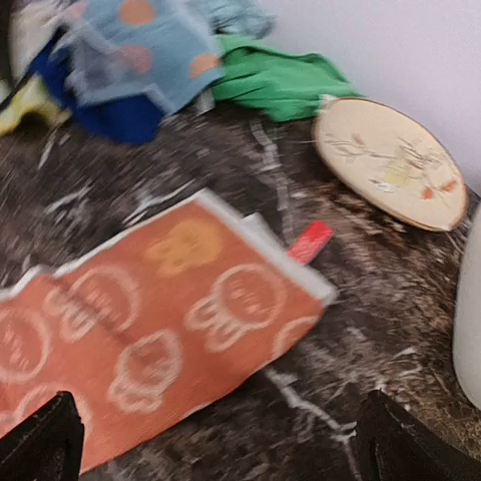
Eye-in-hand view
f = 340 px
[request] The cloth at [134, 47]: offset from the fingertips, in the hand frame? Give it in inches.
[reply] left by 3.7in, up by 5.4in and forward by 12.8in
